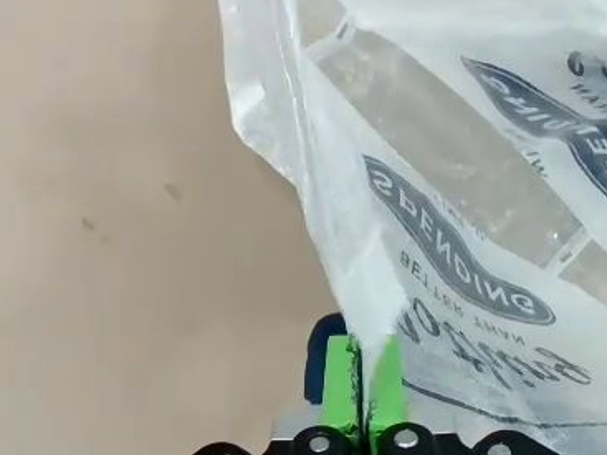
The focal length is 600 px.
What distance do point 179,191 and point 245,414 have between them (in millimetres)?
161

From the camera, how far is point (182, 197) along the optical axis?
37.8cm

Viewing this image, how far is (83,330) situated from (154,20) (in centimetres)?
20.7

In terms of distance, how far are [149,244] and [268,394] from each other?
0.131 meters

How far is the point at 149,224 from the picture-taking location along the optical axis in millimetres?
378

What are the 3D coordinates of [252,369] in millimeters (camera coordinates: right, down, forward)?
(-36, 97, 403)

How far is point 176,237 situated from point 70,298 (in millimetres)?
85

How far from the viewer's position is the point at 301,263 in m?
0.393

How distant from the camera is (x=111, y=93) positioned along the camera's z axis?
361mm

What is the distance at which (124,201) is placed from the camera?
1.227 feet

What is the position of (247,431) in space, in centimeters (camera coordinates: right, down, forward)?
(-4.2, 14.4, 41.1)

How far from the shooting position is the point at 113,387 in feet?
1.299

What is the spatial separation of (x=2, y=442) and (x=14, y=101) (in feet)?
0.806

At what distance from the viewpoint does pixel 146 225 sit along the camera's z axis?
378mm

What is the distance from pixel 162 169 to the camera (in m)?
0.373

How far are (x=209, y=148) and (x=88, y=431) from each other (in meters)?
0.220

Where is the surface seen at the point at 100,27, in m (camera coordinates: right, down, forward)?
(-0.131, -0.124, 0.352)

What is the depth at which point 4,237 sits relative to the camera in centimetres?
37.0
